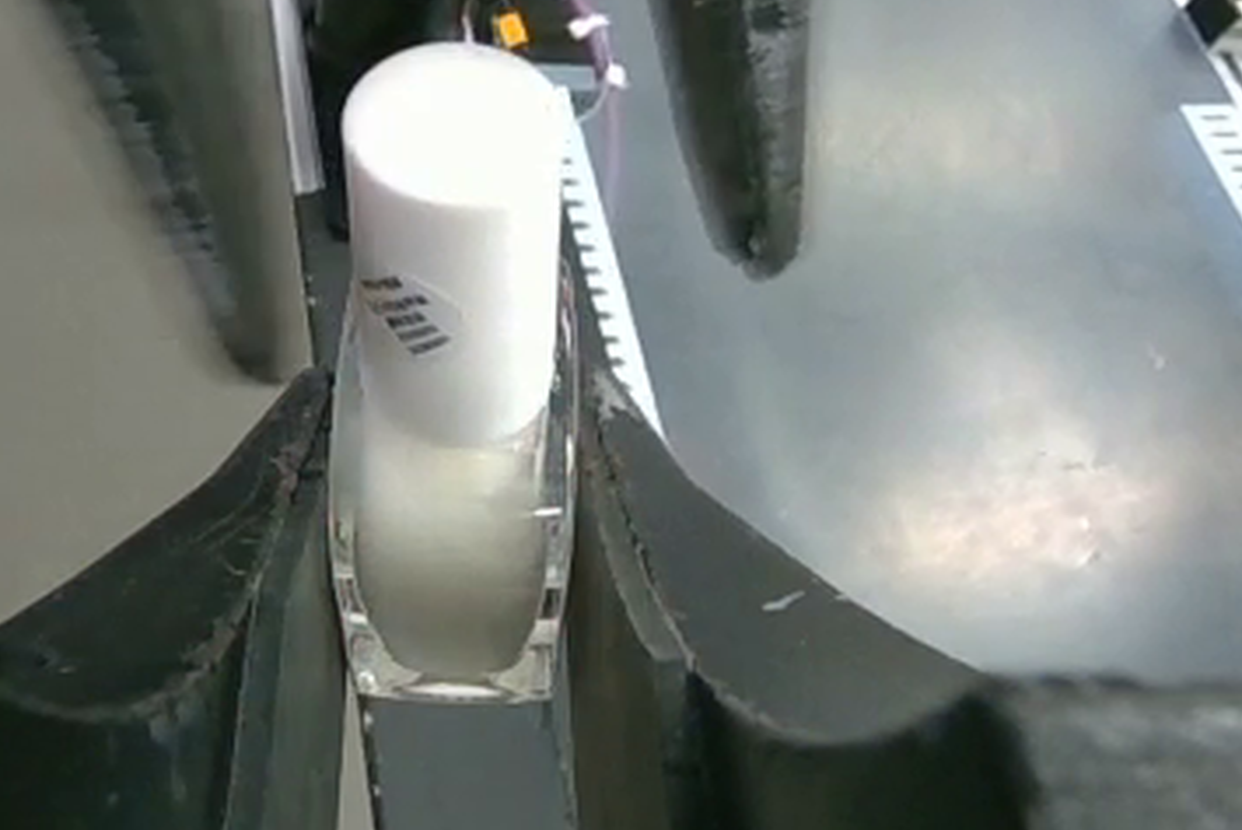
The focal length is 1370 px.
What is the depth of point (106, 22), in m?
0.084
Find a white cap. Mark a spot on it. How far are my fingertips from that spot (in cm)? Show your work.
Where the fingertips would meet: pixel (456, 403), depth ≈ 14.9 cm
White cap: pixel (456, 120), depth ≈ 9.0 cm
Ahead = object depth - fingertip depth = 9.0 - 14.9 = -5.9 cm
Right of the fingertips ≈ 0.0 cm
Down from the fingertips ≈ -2.6 cm
Straight-line distance = √(ahead² + right² + down²) = √((-5.9)² + 0.0² + (-2.6)²) = 6.4 cm
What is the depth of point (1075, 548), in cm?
53.7
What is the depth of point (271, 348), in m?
0.102
